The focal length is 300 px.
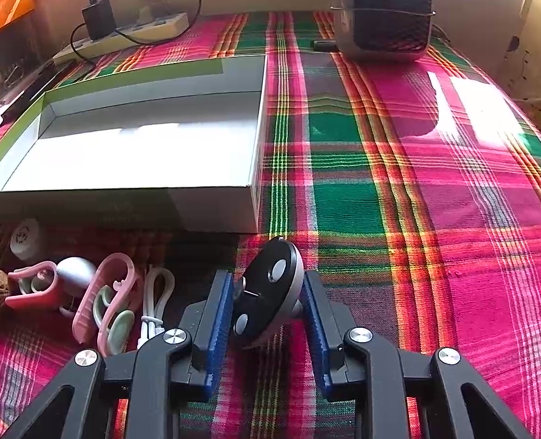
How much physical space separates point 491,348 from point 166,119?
0.881 feet

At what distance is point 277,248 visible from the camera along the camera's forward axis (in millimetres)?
116

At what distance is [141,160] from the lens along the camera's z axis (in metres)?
0.194

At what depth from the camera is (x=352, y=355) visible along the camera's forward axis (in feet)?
0.235

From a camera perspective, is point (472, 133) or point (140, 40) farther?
point (140, 40)

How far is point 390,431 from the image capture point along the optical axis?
1.73 inches

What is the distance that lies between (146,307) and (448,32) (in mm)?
649

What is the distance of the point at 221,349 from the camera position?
82mm

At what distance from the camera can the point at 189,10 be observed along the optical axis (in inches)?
17.37

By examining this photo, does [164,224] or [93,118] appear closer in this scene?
[164,224]

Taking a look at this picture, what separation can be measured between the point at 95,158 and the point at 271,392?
204 millimetres

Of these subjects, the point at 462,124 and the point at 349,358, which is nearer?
the point at 349,358

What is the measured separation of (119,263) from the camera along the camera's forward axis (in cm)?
12.7

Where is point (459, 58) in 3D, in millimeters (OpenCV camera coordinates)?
(277, -228, 317)

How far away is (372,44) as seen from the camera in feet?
0.847

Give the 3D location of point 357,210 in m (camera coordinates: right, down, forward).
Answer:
(0.048, -0.005, 0.159)

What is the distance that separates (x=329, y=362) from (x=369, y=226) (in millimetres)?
98

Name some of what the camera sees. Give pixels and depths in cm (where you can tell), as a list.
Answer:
- dark oval gadget [268, 292]: 10.6 cm
- white cable [154, 301]
- small heater [384, 10]: 22.8 cm
- shallow open box [131, 151]: 20.1 cm
- worktop [433, 181]: 17.0 cm
